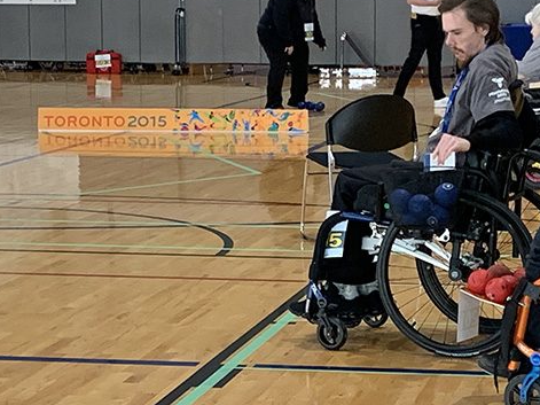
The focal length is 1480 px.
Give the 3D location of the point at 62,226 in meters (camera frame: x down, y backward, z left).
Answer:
(0.13, -7.81, 1.08)

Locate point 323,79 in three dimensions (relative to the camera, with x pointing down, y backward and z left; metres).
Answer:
(-1.64, -19.73, -0.72)

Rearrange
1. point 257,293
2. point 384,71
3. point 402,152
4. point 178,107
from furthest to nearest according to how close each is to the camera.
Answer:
point 384,71
point 178,107
point 402,152
point 257,293

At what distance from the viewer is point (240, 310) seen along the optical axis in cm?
574

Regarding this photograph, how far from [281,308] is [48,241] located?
77.2 inches

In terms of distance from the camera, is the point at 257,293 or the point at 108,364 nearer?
the point at 108,364

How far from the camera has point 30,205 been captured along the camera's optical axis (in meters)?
8.54

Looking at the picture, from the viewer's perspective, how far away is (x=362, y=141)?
5.55 m

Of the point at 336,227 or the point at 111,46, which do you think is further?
the point at 111,46

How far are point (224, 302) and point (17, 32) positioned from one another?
56.3 ft

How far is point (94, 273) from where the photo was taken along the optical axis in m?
6.53

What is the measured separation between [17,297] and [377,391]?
6.56 feet

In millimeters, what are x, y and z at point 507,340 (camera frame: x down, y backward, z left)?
(398, -4250, -686)

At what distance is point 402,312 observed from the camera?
5.51 metres

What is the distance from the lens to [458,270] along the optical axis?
16.2 feet

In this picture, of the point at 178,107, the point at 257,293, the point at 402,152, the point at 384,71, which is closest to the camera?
the point at 257,293

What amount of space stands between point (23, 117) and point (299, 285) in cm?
849

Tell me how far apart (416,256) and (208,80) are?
15025mm

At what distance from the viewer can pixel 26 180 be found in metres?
9.65

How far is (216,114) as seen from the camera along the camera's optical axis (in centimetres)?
1245

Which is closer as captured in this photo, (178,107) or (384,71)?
(178,107)

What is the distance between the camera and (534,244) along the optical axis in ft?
13.9

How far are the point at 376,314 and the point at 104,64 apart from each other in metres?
16.7
